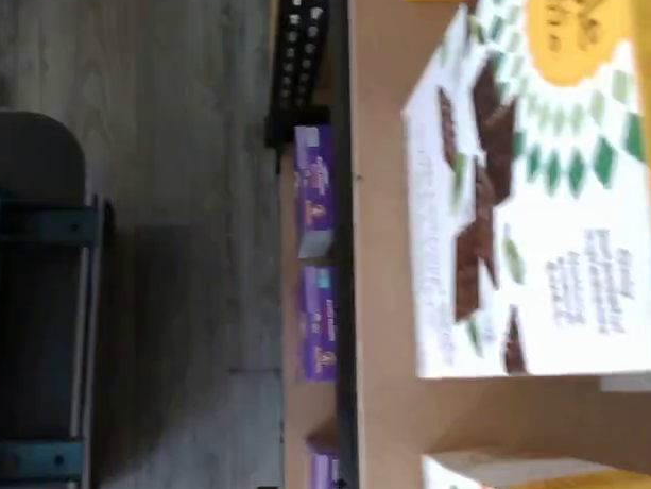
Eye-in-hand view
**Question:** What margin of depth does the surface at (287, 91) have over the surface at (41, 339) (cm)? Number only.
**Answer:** 20.9

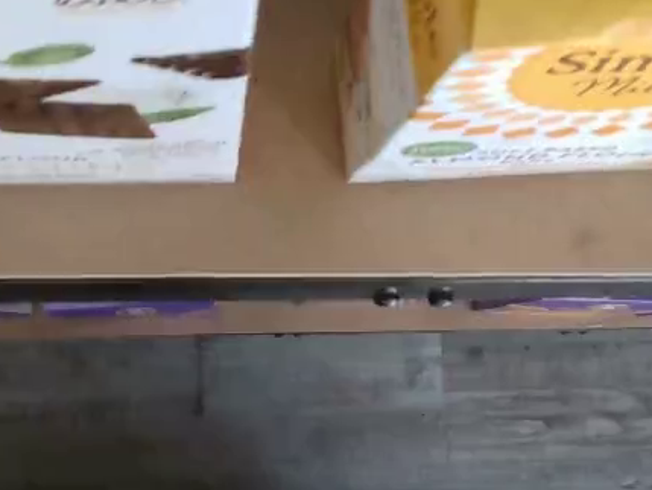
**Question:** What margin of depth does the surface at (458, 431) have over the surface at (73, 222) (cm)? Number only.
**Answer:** 73.5

